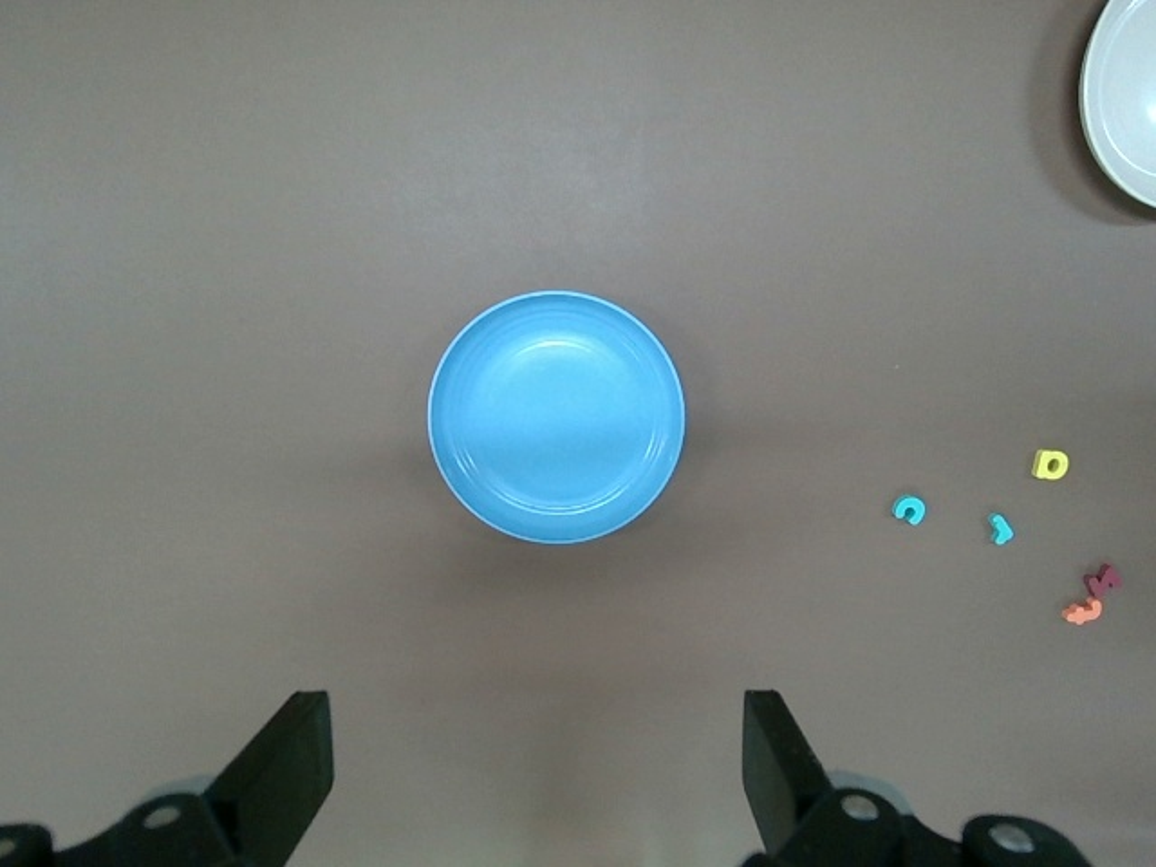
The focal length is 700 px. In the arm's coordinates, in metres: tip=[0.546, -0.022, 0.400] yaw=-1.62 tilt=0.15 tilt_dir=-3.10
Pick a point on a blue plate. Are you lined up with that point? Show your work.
Blue plate: at (555, 392)
Where the gripper would land: (563, 401)
Gap right in the picture ≈ -0.005 m
Gap up in the picture ≈ 0.008 m
Picture right, in the arm's axes = (cos(yaw), sin(yaw)) = (cos(-1.62), sin(-1.62)) = (-0.049, -0.999)
Picture up, in the arm's axes = (-sin(yaw), cos(yaw)) = (0.999, -0.049)
Move = gap right × picture right + gap up × picture up = -0.005 × (-0.049, -0.999) + 0.008 × (0.999, -0.049) = (0.008, 0.005) m
New position = tip + move = (0.546, -0.022) + (0.008, 0.005) = (0.554, -0.017) m
Length of the move = √(0.008² + 0.005²) = 0.009 m
Lined up (within 0.02 m)? 0.009 < 0.02, so yes
